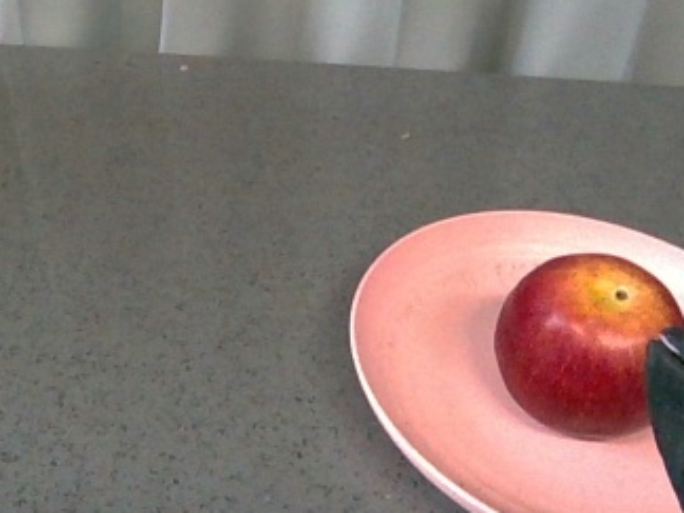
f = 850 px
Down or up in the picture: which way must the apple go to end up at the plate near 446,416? down
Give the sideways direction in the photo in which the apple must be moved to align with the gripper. left
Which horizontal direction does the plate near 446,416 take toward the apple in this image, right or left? right
